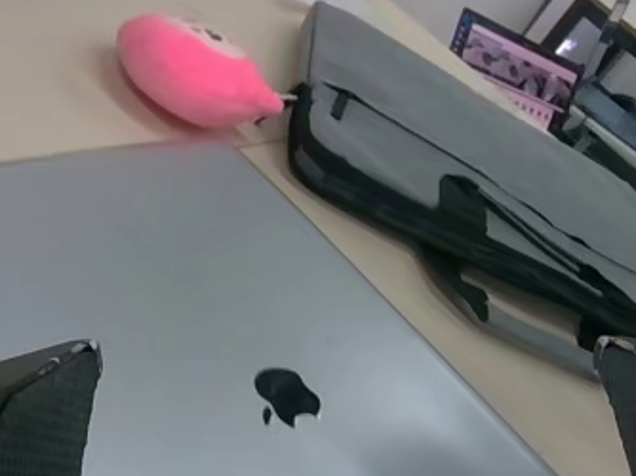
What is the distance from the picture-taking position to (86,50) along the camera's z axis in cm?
46.9

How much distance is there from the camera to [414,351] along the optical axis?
1.206 feet

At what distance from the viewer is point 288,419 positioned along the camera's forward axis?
292 mm

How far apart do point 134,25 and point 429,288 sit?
239 mm

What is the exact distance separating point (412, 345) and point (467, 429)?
0.166ft

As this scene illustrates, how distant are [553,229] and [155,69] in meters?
0.320

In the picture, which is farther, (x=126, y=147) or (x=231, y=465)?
(x=126, y=147)

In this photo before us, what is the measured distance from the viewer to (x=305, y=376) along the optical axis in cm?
31.6

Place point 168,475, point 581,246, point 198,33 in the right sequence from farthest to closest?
point 581,246 > point 198,33 > point 168,475

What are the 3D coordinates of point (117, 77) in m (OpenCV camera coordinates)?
(-0.124, -0.098, 0.460)

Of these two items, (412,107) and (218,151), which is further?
(412,107)

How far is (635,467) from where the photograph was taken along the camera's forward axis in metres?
0.093

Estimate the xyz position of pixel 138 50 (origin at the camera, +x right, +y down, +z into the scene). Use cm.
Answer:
(-10.6, -10.9, 44.0)

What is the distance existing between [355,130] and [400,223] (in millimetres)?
75

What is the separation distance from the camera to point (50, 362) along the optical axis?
84 mm

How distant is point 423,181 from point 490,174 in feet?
0.325

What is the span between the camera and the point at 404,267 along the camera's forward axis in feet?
1.537

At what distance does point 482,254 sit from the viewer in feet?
1.607

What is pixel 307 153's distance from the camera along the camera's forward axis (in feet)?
1.552

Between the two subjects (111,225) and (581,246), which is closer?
(111,225)

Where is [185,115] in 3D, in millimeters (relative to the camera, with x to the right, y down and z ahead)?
(-78, -71, 437)

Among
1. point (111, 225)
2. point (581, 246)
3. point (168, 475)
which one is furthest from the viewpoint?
point (581, 246)

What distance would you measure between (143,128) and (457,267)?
21.6cm
